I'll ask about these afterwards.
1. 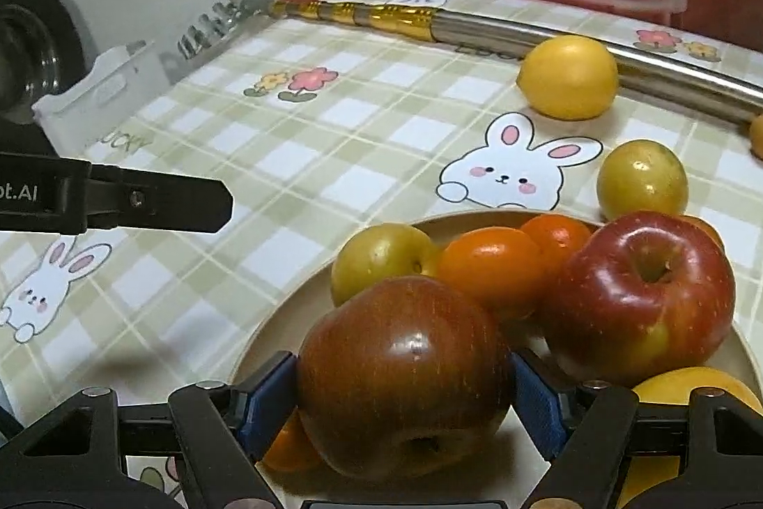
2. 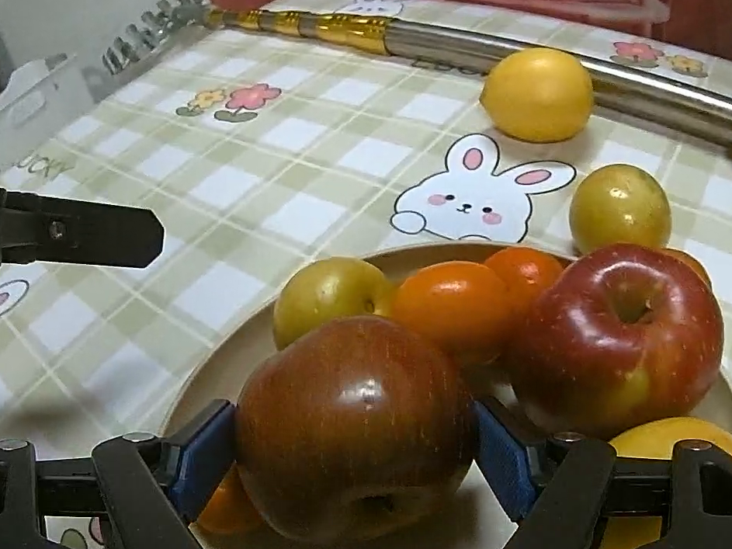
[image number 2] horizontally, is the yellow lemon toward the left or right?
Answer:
right
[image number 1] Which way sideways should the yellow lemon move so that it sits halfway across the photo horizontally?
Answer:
left
